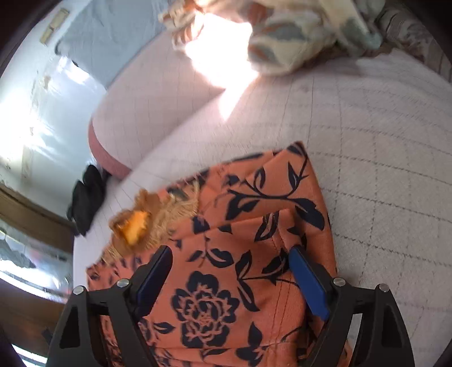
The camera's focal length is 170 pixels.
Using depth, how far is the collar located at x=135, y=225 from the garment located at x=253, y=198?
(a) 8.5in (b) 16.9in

a

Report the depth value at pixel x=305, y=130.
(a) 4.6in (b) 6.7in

b

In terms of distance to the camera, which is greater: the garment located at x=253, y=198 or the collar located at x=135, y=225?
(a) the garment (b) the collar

b

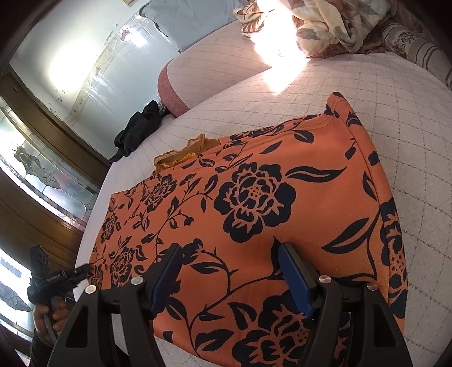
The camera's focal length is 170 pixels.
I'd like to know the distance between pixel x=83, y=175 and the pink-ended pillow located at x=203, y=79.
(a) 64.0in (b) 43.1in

b

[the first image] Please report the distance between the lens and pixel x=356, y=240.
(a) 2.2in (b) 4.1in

b

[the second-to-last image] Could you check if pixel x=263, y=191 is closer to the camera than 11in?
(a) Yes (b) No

a

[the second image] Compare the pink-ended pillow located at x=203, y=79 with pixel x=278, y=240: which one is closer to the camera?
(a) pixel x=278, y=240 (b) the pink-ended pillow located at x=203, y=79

a

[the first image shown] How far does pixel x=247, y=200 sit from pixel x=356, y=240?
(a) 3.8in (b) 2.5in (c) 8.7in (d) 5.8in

a

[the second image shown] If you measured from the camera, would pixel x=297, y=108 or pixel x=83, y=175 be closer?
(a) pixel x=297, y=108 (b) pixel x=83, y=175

a

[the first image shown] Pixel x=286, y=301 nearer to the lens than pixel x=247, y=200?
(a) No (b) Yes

b

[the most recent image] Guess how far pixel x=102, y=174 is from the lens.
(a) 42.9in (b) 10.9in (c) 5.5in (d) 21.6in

a

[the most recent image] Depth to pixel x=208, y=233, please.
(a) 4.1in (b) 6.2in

b

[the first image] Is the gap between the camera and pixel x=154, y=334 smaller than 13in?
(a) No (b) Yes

b

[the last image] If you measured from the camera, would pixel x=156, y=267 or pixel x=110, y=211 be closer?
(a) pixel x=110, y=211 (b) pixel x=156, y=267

b

